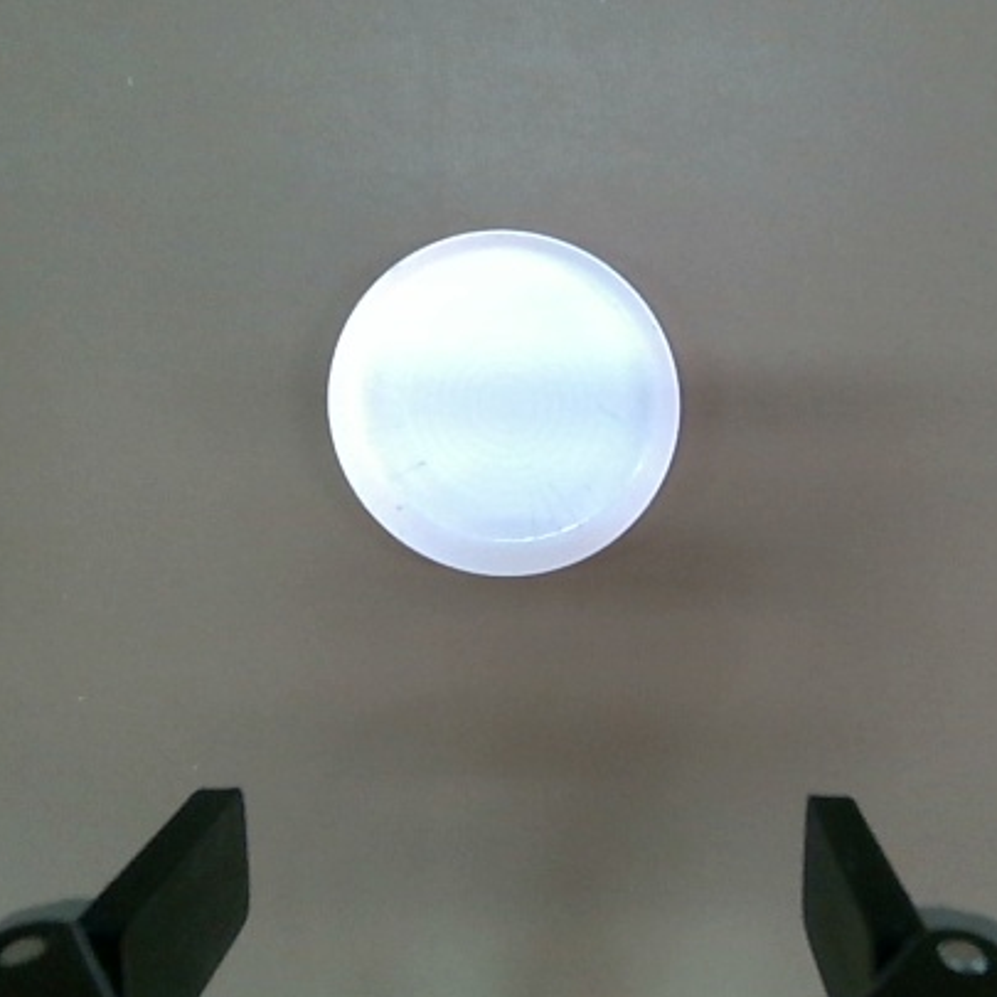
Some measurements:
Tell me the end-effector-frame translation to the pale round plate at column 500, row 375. left 3.7 centimetres / up 7.0 centimetres / forward 35.5 centimetres
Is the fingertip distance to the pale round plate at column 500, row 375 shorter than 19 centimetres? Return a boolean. false
